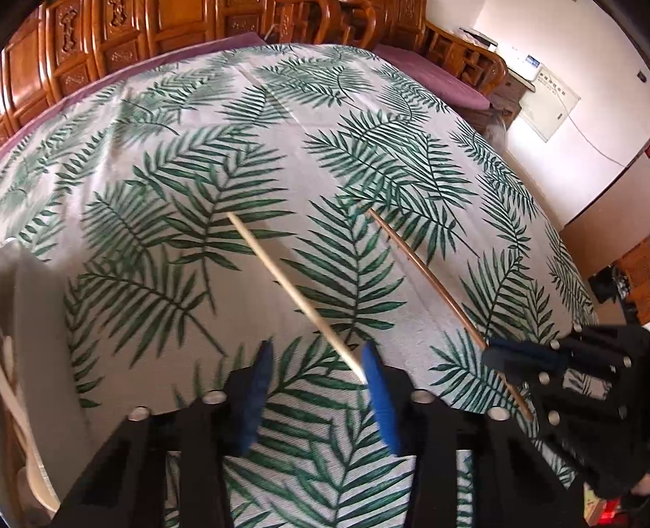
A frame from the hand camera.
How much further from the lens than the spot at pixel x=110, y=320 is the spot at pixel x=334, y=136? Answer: 0.116 meters
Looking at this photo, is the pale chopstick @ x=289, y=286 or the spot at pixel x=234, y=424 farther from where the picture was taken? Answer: The pale chopstick @ x=289, y=286
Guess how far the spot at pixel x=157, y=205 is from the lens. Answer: 0.165 meters
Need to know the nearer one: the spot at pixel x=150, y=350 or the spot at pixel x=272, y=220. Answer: The spot at pixel x=150, y=350
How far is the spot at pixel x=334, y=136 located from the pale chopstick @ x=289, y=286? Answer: 0.165 meters
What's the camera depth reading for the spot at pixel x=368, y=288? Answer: 0.164 meters
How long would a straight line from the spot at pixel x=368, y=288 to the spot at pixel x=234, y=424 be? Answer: 0.117 meters
